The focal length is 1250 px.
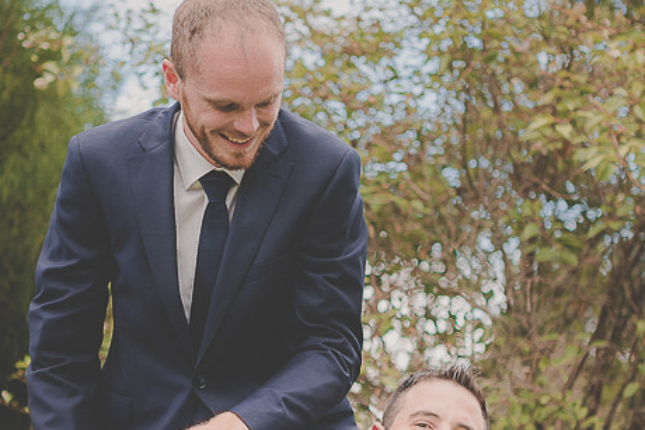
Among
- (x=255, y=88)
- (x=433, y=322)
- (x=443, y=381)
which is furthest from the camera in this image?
(x=433, y=322)

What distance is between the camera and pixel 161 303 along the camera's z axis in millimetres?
2684

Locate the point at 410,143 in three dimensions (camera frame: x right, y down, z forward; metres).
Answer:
(0.39, -0.32, 5.68)

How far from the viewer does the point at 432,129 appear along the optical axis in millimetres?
5778

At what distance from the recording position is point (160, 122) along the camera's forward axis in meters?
2.81

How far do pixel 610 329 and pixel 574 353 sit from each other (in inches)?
34.6

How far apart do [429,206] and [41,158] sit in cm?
289

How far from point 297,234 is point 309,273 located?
95 millimetres

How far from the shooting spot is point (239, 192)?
8.88 ft

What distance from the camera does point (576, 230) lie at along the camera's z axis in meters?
5.71

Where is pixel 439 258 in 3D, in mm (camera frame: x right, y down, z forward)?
(521, 195, 5612)

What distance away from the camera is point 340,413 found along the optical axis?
289 cm

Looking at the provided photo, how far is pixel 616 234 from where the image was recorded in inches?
239

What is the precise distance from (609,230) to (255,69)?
3.68m

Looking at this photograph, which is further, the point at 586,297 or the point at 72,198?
the point at 586,297

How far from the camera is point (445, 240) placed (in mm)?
5540

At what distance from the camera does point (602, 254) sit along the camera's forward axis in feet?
19.5

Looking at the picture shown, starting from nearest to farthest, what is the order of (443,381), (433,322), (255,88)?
(255,88) → (443,381) → (433,322)

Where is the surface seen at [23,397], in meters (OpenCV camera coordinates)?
(-1.65, 1.00, 6.81)

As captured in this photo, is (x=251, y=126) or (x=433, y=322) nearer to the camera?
(x=251, y=126)

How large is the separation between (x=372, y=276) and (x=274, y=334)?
2.60 metres

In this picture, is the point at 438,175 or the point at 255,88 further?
the point at 438,175

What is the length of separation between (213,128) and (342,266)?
0.47 meters
